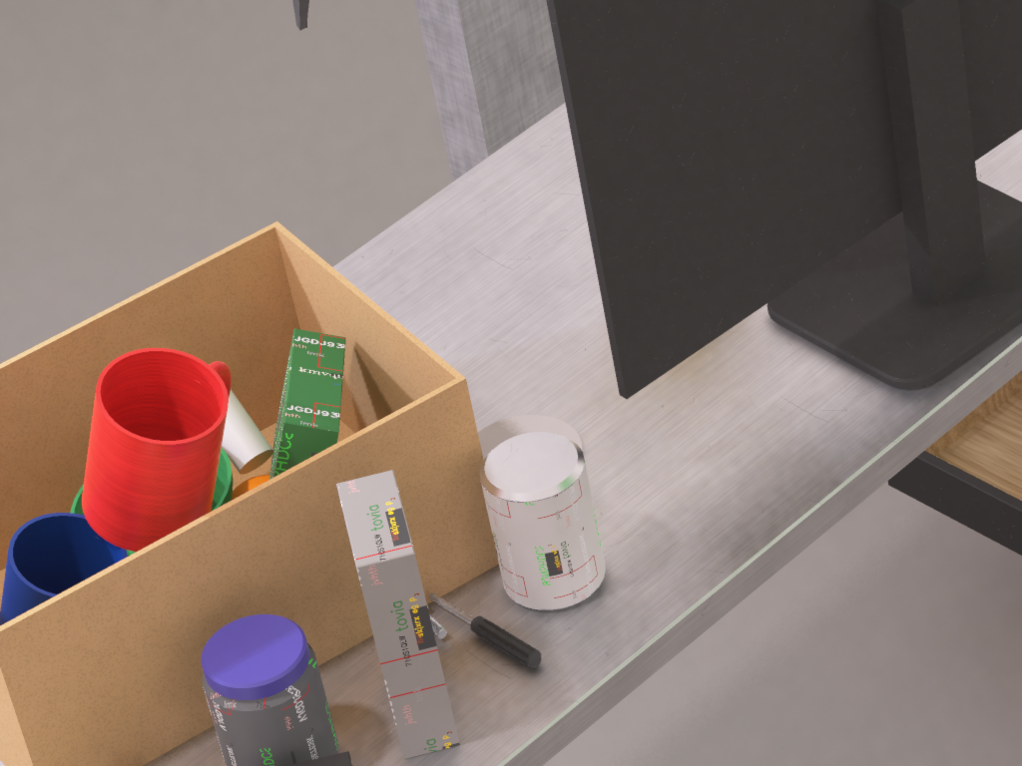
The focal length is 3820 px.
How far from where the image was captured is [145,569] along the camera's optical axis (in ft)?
8.424

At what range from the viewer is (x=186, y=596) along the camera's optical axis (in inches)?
102.36

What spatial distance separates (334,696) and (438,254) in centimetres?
50.8

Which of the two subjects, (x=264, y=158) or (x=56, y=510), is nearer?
(x=56, y=510)

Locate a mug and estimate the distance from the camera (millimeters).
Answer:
[154, 445], 2553 millimeters

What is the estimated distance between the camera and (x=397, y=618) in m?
2.536

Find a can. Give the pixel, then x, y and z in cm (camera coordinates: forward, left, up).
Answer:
(543,521), at (265.0, -2.2, -9.6)

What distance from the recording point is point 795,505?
2753 mm

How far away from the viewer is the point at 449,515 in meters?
2.704

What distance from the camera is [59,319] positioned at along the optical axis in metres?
4.474

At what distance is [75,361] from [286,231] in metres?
0.184

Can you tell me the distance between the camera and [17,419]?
277.9 cm

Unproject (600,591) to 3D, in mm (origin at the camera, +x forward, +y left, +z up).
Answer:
(2714, -63, -148)

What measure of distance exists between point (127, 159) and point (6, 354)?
0.385 metres

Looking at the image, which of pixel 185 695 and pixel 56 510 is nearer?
pixel 185 695

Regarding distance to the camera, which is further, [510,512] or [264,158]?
[264,158]

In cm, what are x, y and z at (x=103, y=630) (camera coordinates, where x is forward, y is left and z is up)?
(257.2, 27.4, -16.7)

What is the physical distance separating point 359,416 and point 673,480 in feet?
0.811

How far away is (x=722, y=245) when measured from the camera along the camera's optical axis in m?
2.739
